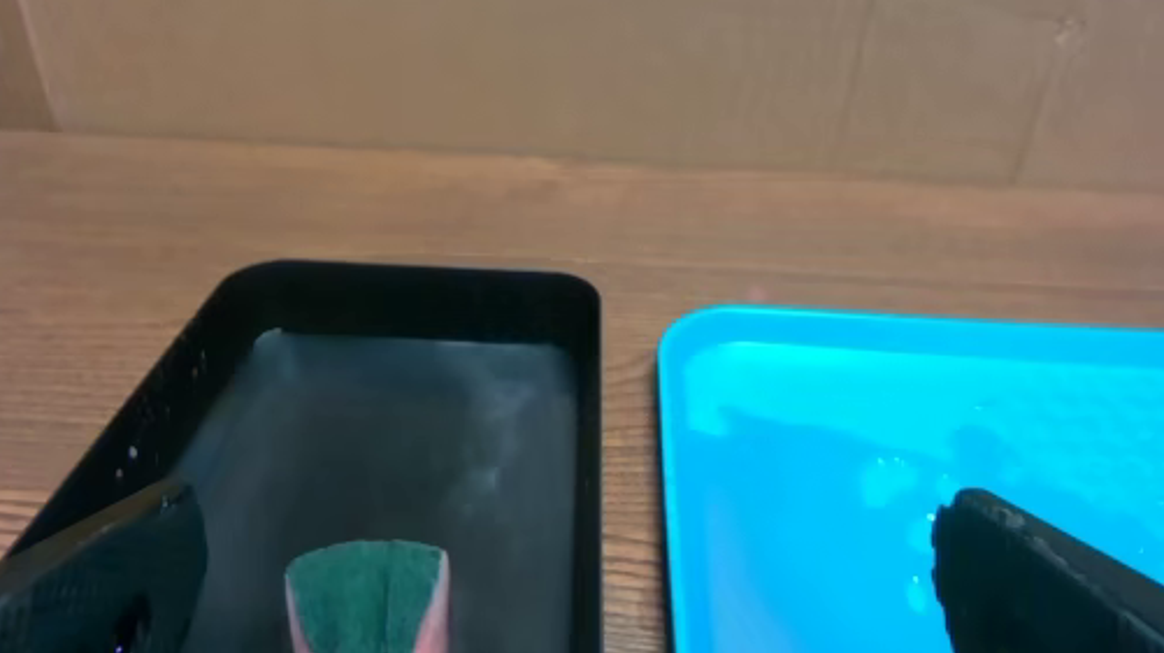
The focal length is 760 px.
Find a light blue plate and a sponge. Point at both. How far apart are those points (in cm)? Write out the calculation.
Light blue plate: pixel (839, 414), depth ~ 35.9 cm
Sponge: pixel (365, 586), depth ~ 23.8 cm
Offset across the image ~ 19.5 cm
Depth offset = 35.9 - 23.8 = 12.1 cm
Total distance = sqrt(offset across the image**2 + depth offset**2) = sqrt(19.5**2 + 12.1**2) = 22.9 cm
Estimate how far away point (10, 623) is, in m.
0.063
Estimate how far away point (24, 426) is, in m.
0.336
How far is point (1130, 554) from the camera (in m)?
0.293
